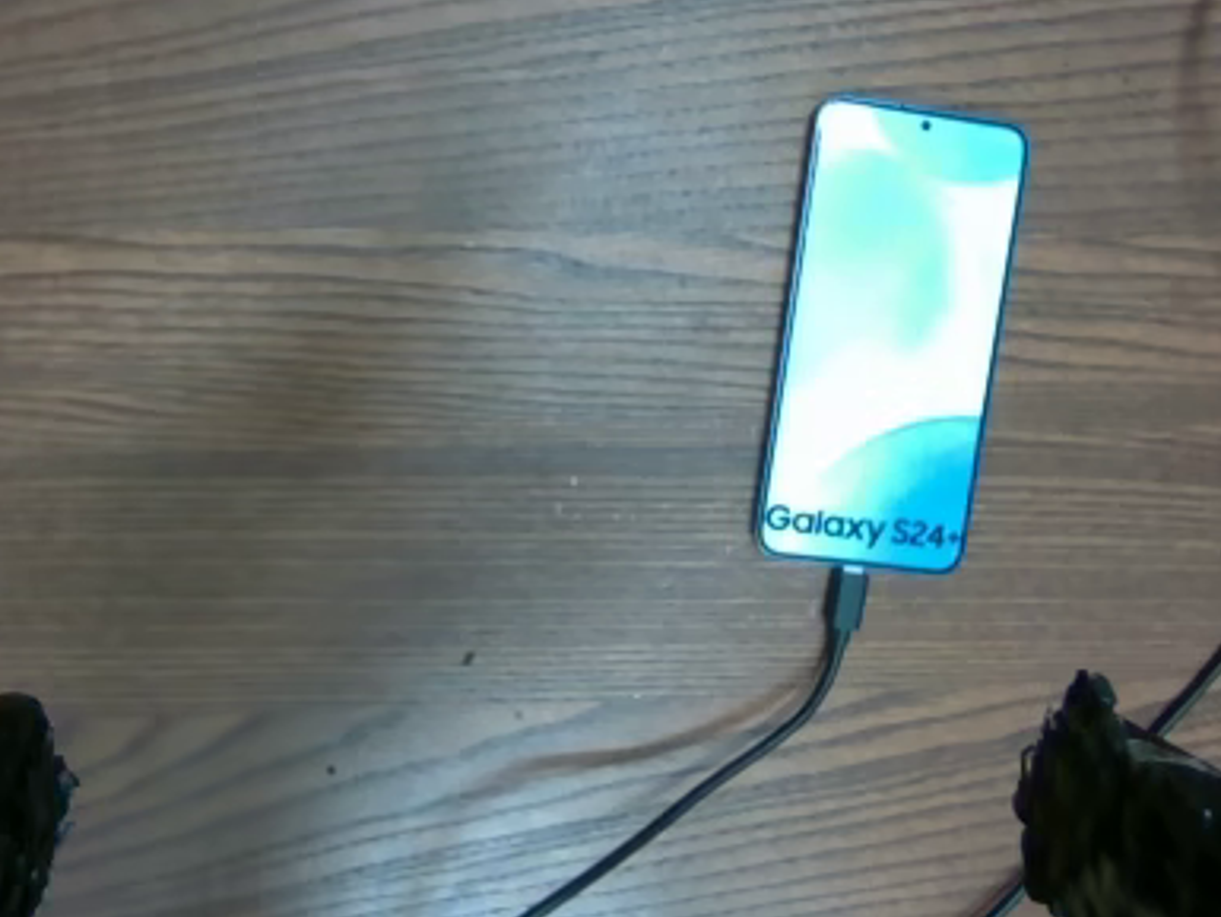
The estimated width of the phone is 7.4 cm.
The overall length of the phone works out to 15.7 cm.
From the viewpoint of this photo, the phone is 35.1 cm away.
